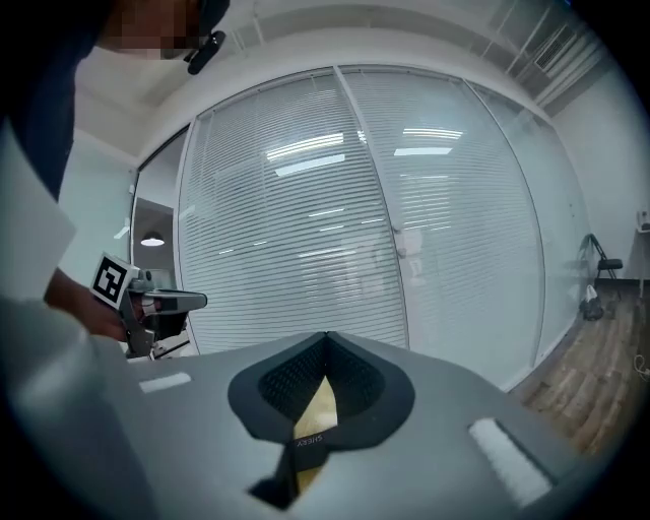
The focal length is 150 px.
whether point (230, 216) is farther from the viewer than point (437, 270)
Yes
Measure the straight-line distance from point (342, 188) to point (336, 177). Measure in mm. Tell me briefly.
Best guess: 62 millimetres.
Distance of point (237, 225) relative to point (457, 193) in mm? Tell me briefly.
Straight line: 1059 millimetres.
